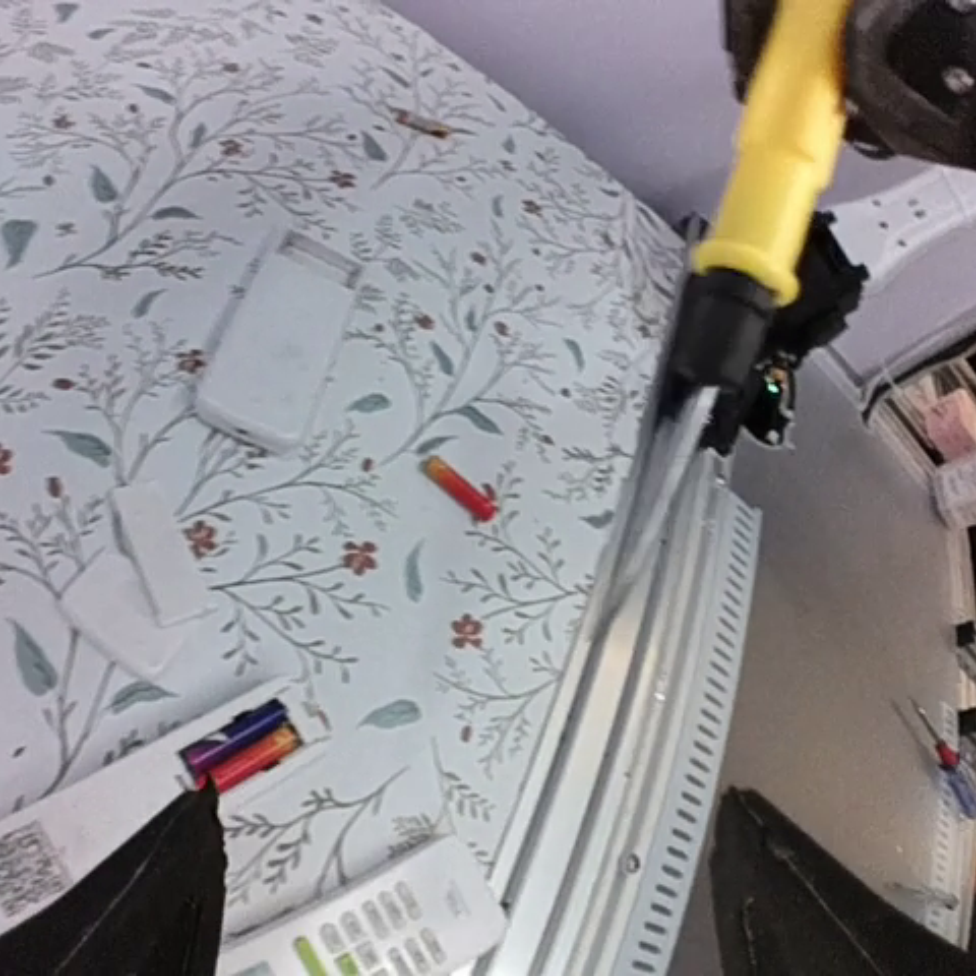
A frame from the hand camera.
Looking at the remote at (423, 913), you'd find the gripper off to the right in this shot.
Toward the remote, the purple-blue battery must move in the image in this vertical direction: down.
Horizontal move in the image needed to bring the purple-blue battery to the remote: right.
